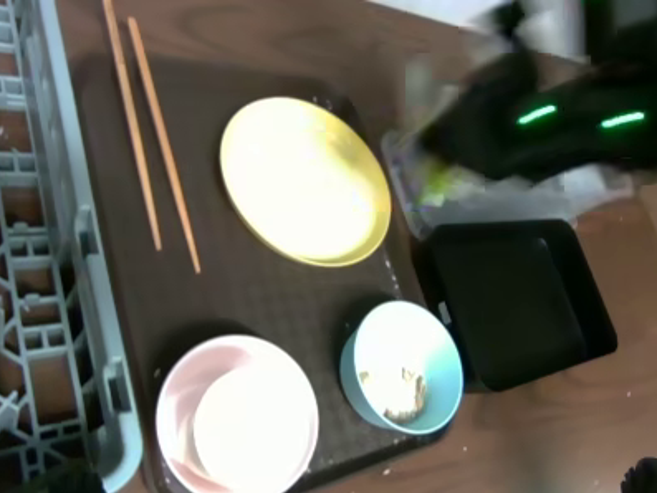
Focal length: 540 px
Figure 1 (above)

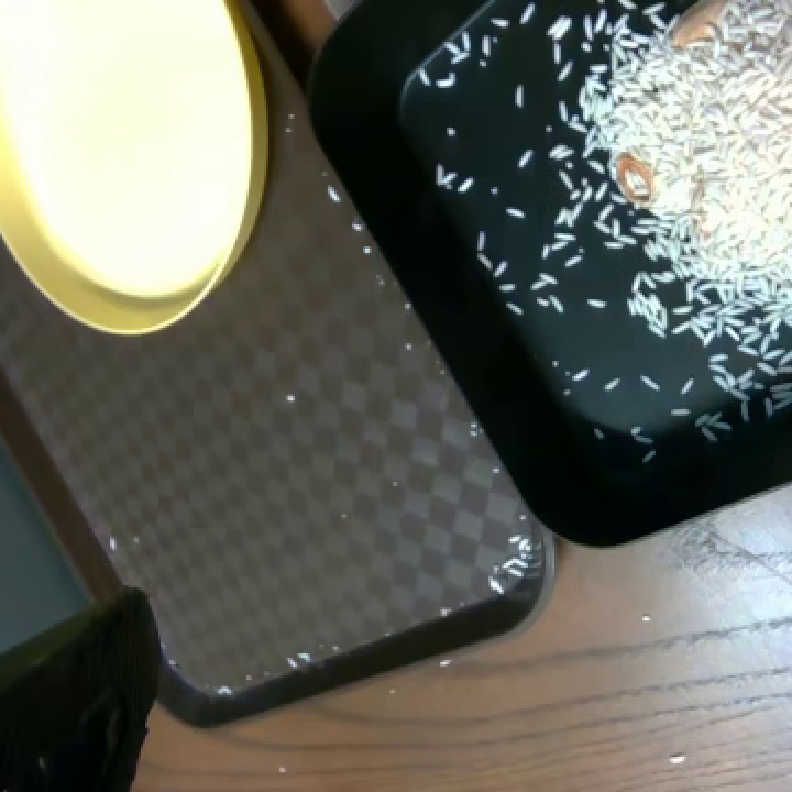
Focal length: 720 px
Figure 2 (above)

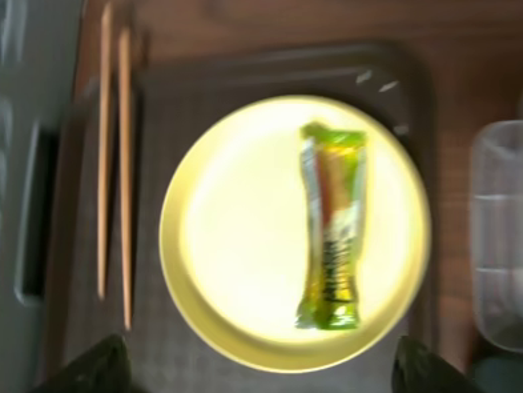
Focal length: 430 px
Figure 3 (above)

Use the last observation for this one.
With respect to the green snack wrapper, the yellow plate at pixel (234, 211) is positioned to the left in the frame.
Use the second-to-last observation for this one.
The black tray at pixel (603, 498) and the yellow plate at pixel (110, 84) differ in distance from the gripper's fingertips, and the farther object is the yellow plate.
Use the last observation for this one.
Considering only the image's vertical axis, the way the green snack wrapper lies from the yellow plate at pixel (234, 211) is up.
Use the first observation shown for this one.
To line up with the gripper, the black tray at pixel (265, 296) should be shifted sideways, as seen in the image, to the right.
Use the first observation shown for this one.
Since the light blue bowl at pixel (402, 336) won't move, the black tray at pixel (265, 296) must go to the right in the image to meet it.
